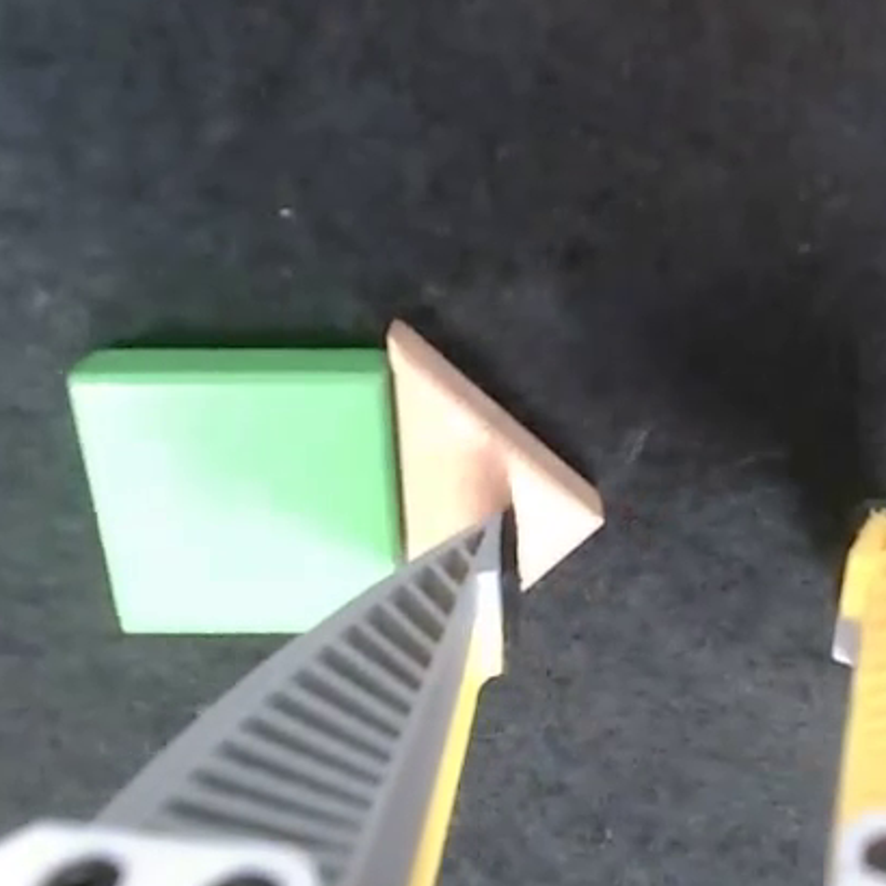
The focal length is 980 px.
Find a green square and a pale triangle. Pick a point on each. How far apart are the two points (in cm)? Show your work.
Green square: at (243, 472), depth: about 11.4 cm
Pale triangle: at (467, 461), depth: about 11.6 cm
Offset across the image: about 2.6 cm
Depth offset = 11.6 - 11.4 = 0.2 cm
Straight-line distance = sqrt(offset across the image^2 + depth offset^2) = sqrt(2.6^2 + 0.2^2) = 2.6 cm
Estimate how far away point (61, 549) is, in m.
0.126
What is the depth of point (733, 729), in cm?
13.8
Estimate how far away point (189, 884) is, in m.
0.069
